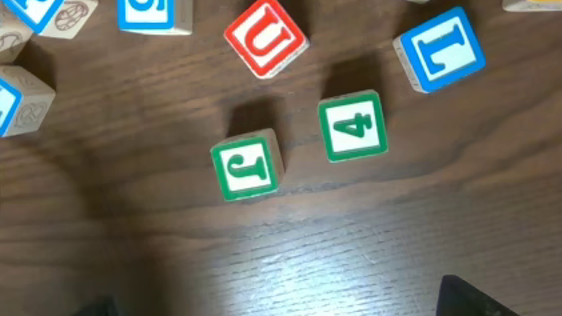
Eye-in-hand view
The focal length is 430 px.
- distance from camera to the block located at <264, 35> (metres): 0.210
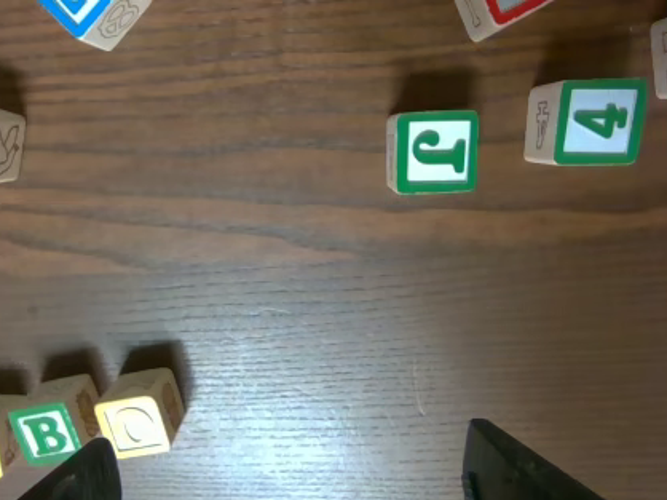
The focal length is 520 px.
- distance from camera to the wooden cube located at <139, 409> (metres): 0.235
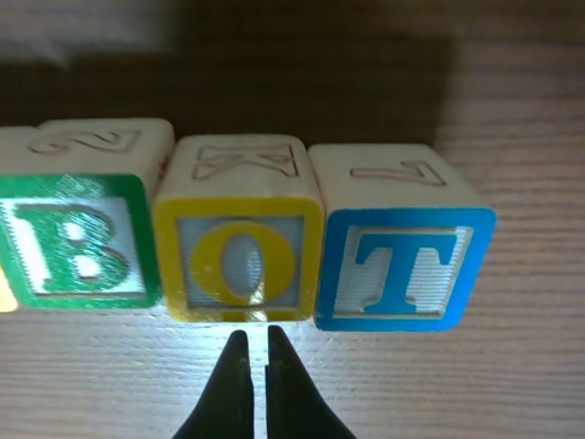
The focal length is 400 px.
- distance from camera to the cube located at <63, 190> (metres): 0.066
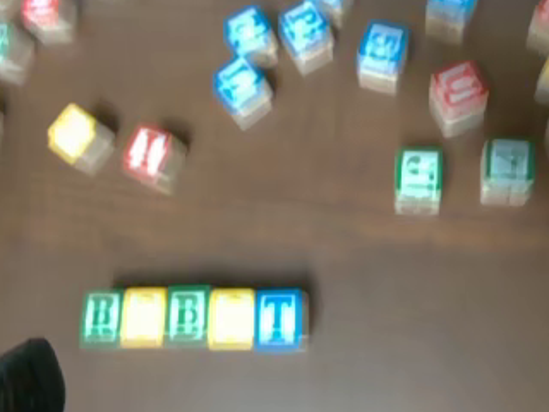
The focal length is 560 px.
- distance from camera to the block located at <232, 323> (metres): 0.356
